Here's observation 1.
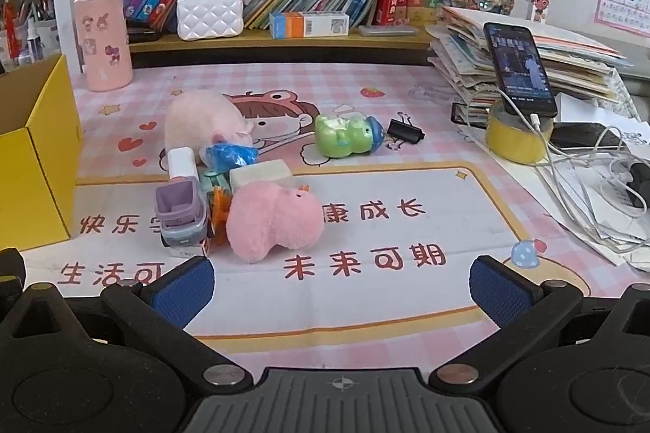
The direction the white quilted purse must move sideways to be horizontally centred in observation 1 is right.
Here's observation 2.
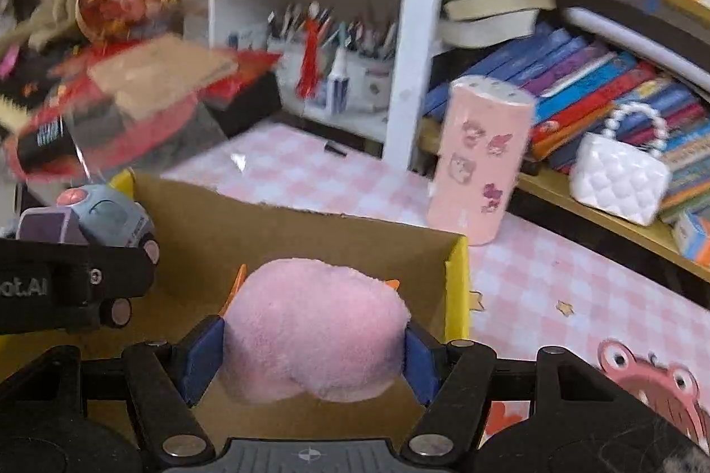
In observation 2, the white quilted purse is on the right.
